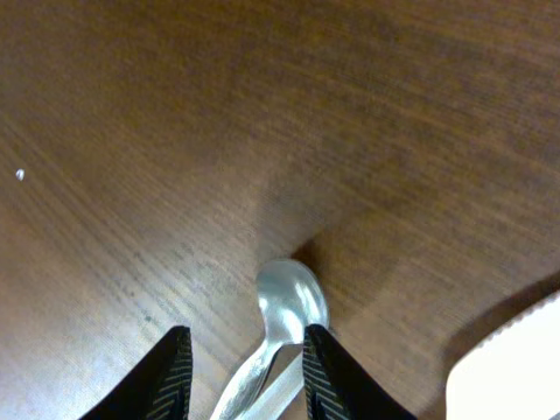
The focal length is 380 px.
For this image, is the spot at (198, 190) less than 70 mm away from the camera? Format: JSON
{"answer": false}
What's the depth to the spot at (272, 212)? Answer in mm. Format: JSON
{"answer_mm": 129}
Find the distance between the spot at (373, 350) and the camera. Answer in mm. Format: JSON
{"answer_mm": 122}
Please give distance of the spot at (77, 83) from the spot at (540, 29). Answer in mm. Format: JSON
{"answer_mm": 164}
I want to know how far the spot at (95, 321) is from the camera. Answer in mm. Format: JSON
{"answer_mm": 179}
Depth to the spot at (540, 29), please. Answer in mm. Format: JSON
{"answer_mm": 93}
How far is the spot at (112, 361) located from the spot at (95, 321)? Answer in mm. Format: JSON
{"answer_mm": 21}
distance from camera to the spot at (112, 361)? Answer in mm. Format: JSON
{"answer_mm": 179}
